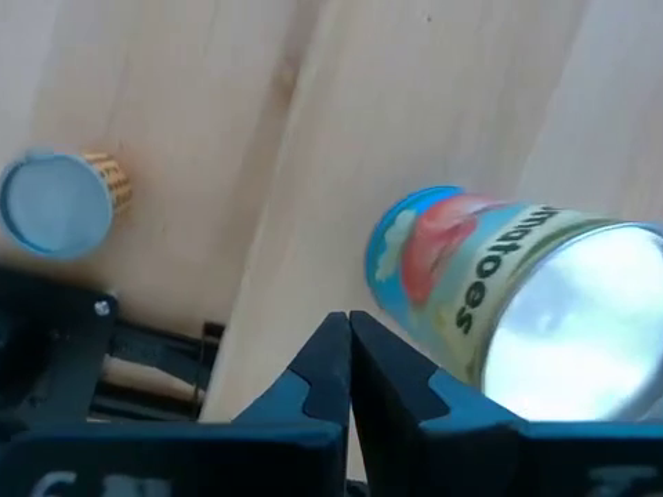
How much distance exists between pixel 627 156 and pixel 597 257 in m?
0.132

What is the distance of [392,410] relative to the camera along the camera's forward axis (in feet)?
0.222

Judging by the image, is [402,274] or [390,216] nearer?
[402,274]

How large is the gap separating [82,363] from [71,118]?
0.173 meters

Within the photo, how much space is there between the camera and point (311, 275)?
0.197 m

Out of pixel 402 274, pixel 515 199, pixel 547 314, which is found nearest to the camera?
pixel 547 314

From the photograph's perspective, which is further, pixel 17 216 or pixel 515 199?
pixel 17 216

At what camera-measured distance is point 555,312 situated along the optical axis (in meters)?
0.121

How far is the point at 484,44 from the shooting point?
190mm

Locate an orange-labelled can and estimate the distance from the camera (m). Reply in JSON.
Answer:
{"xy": [64, 202], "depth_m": 0.251}

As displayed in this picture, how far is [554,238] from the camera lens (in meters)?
0.117

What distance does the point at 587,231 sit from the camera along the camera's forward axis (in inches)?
4.48

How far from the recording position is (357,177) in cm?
19.1

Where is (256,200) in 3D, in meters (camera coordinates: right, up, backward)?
(-0.057, 0.036, -0.333)

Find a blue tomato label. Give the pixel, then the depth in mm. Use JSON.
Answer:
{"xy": [500, 294], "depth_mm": 116}

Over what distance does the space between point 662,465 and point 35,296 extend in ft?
1.123

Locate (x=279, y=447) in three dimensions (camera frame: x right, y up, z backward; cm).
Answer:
(-0.4, -1.6, -3.5)

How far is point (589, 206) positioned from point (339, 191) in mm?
123

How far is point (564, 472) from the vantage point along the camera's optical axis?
0.037 m
